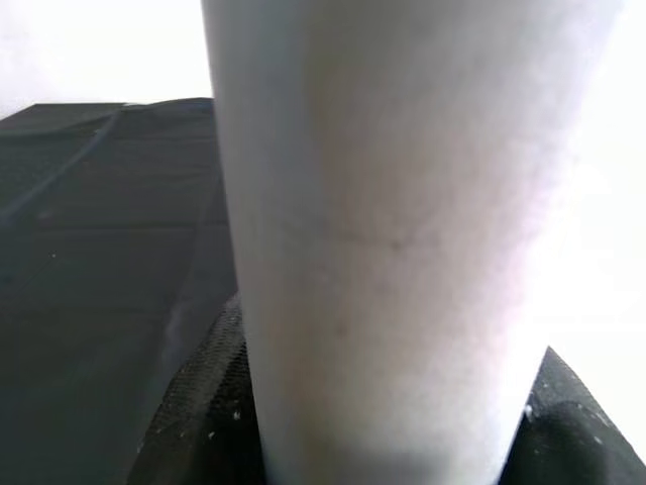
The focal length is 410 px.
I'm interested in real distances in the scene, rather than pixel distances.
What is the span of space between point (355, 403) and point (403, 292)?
0.065 feet

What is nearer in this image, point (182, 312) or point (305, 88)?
point (305, 88)

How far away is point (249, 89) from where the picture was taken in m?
0.048

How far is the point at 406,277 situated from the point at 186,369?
39mm

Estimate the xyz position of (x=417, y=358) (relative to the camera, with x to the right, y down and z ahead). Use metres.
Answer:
(0.013, 0.017, 0.057)

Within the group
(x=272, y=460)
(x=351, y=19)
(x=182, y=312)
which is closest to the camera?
(x=351, y=19)

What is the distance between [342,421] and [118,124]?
56.2 centimetres

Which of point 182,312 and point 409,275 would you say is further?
point 182,312

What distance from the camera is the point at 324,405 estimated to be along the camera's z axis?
0.062 meters

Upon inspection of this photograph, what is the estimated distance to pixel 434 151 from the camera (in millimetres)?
46

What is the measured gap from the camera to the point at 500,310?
0.178 feet

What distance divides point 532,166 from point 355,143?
2.0 cm

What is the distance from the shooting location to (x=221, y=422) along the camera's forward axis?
6.1 cm

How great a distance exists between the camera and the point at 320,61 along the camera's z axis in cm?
4.4

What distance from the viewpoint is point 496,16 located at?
3.9 centimetres

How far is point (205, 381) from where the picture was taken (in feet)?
0.209

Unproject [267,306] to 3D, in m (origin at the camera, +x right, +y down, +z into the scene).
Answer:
(-0.008, 0.010, 0.060)

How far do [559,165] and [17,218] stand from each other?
39.1 cm

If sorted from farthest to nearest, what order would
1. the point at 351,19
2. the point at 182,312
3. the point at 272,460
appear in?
the point at 182,312
the point at 272,460
the point at 351,19

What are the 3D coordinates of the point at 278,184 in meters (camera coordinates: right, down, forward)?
(-0.006, -0.007, 0.052)

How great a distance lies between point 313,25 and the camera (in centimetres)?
4.2

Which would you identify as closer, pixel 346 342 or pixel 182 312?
pixel 346 342
